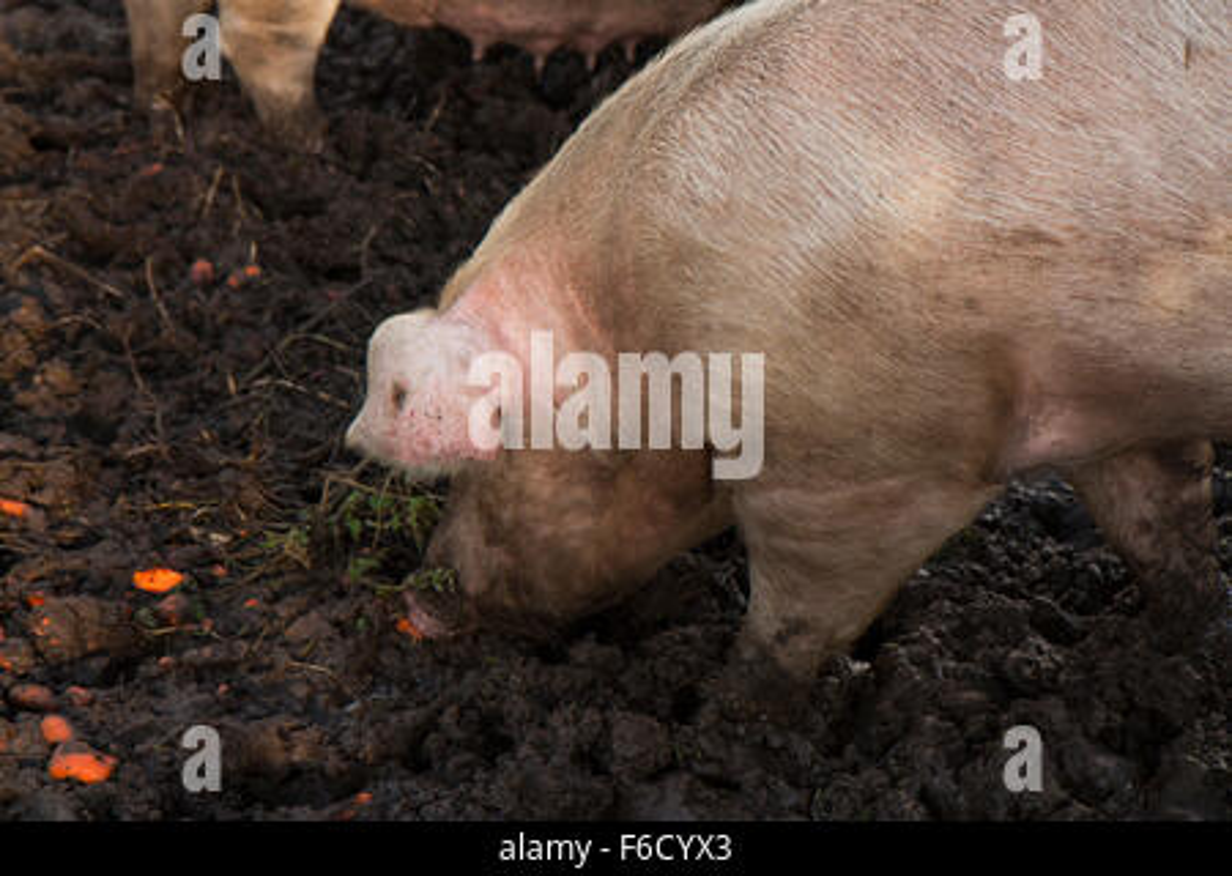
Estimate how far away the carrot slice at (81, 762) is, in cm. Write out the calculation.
Edge pixels: (50, 758), (115, 769)
True span ≈ 14.1 cm
Apparent span = √((115 - 50)² + (769 - 758)²) = 66 px
Focal length ≈ 1560 px
Depth = focal length × true span / apparent span = 1560 × 14.1 / 66 = 333.3 cm
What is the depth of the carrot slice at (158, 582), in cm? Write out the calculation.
Edge pixels: (132, 580), (184, 580)
True span ≈ 12.9 cm
Apparent span = 184 - 132 = 52 px
Depth = focal length × true span / apparent span = 1560 × 12.9 / 52 = 387.0 cm
